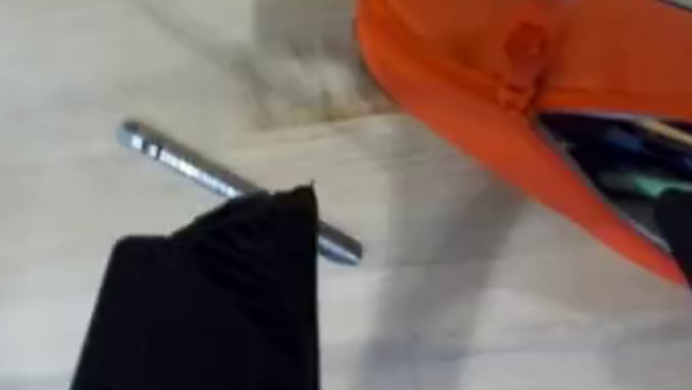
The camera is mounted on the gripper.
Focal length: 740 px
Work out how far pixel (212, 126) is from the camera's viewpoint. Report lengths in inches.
approximately 14.7 inches
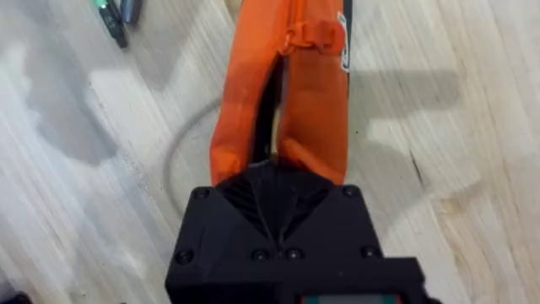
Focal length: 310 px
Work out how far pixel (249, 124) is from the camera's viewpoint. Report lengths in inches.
approximately 7.2 inches
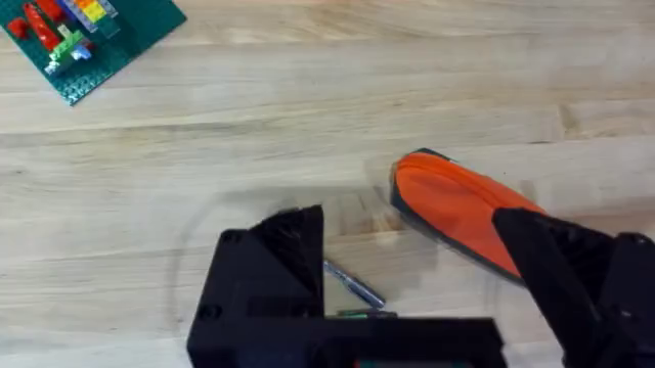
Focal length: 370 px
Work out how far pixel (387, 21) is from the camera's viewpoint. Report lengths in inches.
approximately 17.5 inches
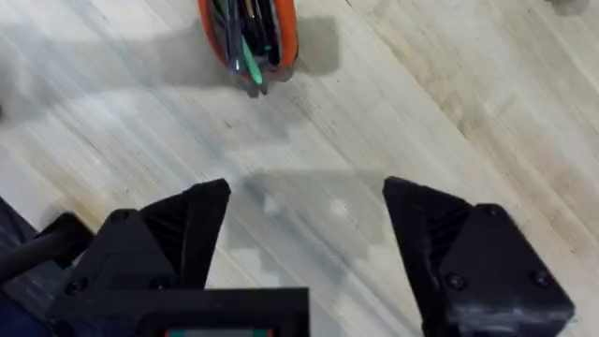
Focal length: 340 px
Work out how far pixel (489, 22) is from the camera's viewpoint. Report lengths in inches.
approximately 17.3 inches
